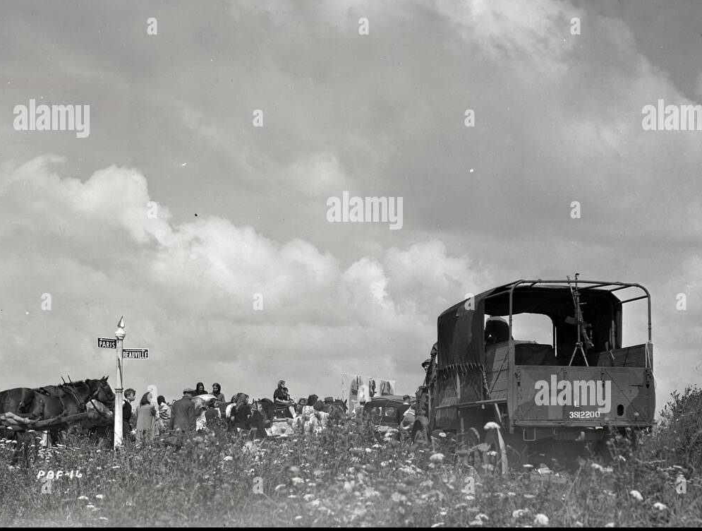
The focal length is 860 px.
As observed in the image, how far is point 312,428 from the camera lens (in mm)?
11520

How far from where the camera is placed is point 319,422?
12797 mm

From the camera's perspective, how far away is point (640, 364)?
42.8ft

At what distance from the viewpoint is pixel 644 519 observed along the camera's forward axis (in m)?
7.33

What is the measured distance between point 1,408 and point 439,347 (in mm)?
8841

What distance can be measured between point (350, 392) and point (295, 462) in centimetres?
1206

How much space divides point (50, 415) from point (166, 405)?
3005 mm

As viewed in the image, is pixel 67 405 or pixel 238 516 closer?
pixel 238 516

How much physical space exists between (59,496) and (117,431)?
17.8 feet

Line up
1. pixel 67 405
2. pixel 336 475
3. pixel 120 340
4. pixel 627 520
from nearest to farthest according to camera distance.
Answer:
pixel 627 520 → pixel 336 475 → pixel 120 340 → pixel 67 405

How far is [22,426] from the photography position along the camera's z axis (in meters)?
16.4

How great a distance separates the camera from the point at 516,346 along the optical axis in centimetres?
1453

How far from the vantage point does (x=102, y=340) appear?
532 inches

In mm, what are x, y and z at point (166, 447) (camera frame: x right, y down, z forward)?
(-2201, 2165, 10398)

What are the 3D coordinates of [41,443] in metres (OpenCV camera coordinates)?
(-5.17, 2.97, 14.60)

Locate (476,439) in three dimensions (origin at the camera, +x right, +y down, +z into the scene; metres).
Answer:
(1.88, 2.60, 12.97)

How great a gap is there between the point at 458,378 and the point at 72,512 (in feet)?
23.8

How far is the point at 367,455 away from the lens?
965 centimetres

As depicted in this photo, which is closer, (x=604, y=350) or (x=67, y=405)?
(x=604, y=350)

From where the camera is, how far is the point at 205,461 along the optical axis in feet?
30.9

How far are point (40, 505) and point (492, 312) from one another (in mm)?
8633
